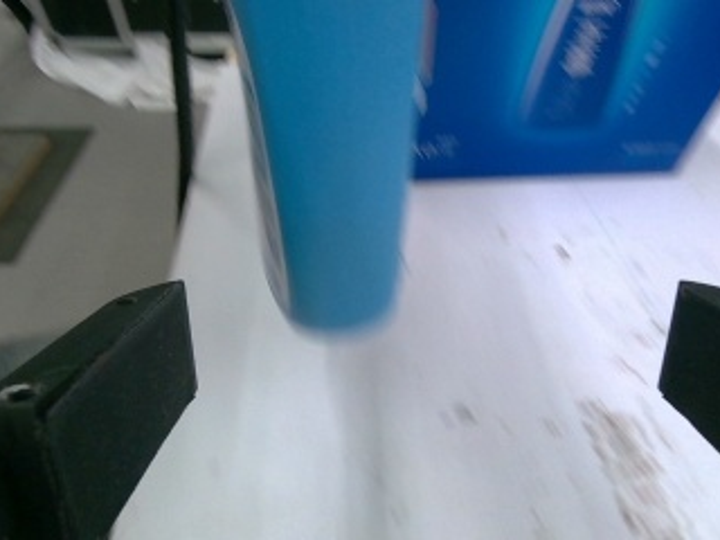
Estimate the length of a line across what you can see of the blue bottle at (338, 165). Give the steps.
Actual size ≈ 4.0 cm
Endpoints: (255, 165), (410, 165)
Size in pixels = 410 − 255 = 155 px
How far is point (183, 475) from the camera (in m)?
0.223
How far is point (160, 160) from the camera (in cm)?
142.8
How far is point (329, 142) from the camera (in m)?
0.117
